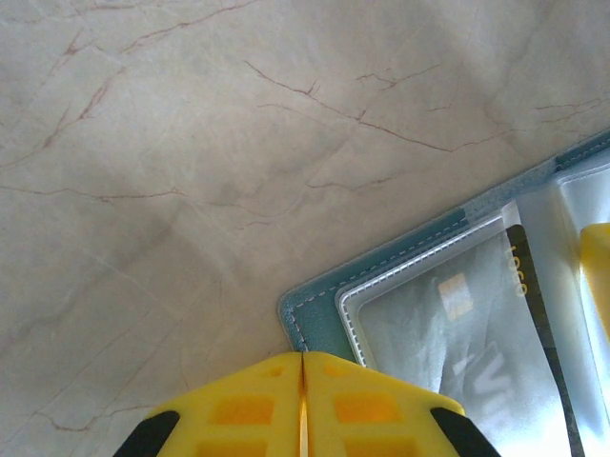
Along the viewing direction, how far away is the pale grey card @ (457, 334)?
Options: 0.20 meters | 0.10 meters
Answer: 0.10 meters
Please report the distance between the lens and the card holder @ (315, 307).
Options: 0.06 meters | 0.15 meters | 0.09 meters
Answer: 0.09 meters
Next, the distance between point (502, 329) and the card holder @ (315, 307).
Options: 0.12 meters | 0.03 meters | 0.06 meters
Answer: 0.06 meters
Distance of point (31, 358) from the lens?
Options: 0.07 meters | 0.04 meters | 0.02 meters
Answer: 0.07 meters
